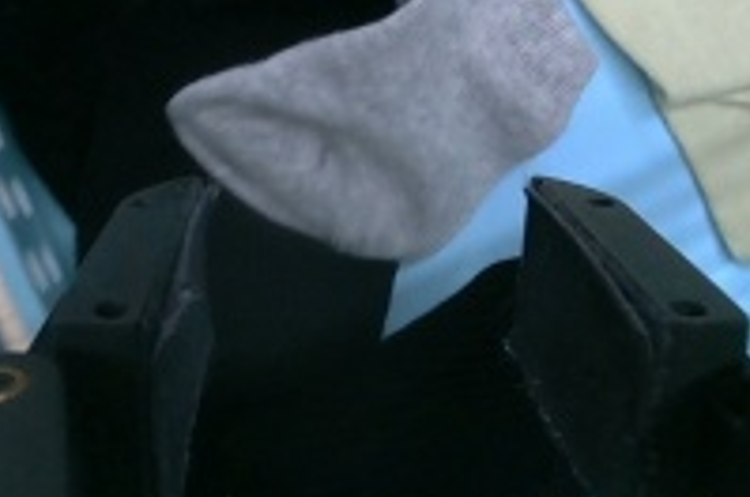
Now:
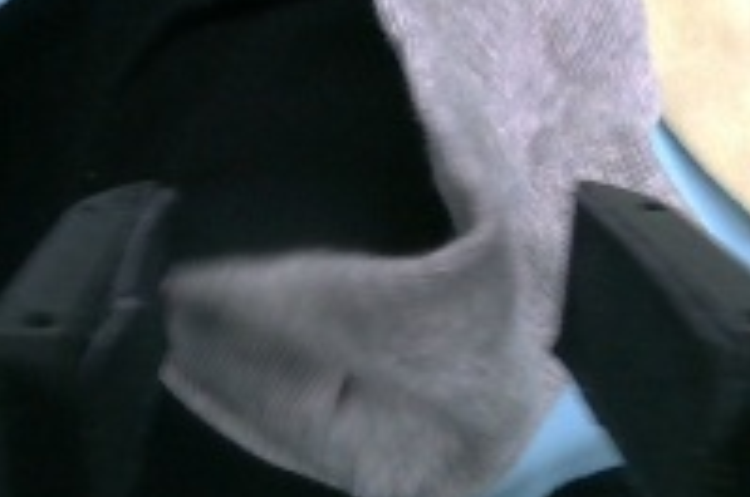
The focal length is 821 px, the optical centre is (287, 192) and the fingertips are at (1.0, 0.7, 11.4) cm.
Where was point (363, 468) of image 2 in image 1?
[339, 219]
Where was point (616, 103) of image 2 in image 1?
out of view
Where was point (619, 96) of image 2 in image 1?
out of view
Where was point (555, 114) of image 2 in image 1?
out of view
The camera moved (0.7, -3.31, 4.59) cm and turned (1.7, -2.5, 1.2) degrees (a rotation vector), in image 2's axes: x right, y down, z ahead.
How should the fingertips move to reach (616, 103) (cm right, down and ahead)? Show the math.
Match in image 1: out of view, so can't triangulate
Depth by eye: about 13.2 cm
Right of the camera = (x - centre x) * depth / focal length = (616 - 287) * 13.2 / 821 = 5.3 cm
Down from the camera = (y - centre y) * depth / focal length = (103 - 192) * 13.2 / 821 = -1.4 cm
From the fingertips = (right, down, depth) - fingertips = (5.3, -1.4, 13.2) - (1.0, 0.7, 11.4) = (4.3, -2.1, 1.8) cm
Is that point where the fingertips would close? no
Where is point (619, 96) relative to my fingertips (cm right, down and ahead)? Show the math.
Match in image 1: out of view, so can't triangulate
Depth by eye: about 13.3 cm
Right of the camera = (x - centre x) * depth / focal length = (619 - 287) * 13.3 / 821 = 5.4 cm
Down from the camera = (y - centre y) * depth / focal length = (96 - 192) * 13.3 / 821 = -1.6 cm
From the fingertips = (right, down, depth) - fingertips = (5.4, -1.6, 13.3) - (1.0, 0.7, 11.4) = (4.4, -2.3, 1.9) cm
Is that point where the fingertips would close? no
